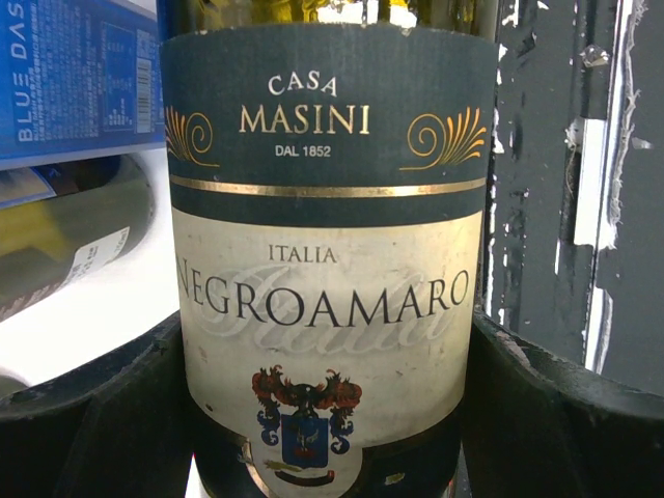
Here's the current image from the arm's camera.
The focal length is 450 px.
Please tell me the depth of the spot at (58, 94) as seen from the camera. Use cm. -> 14.0 cm
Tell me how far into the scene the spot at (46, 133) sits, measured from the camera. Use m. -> 0.137 m
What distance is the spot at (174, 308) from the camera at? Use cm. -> 29.4 cm
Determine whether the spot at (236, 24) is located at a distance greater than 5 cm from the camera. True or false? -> true
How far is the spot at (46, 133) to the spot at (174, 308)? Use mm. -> 175 mm
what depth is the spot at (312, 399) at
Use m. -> 0.083 m
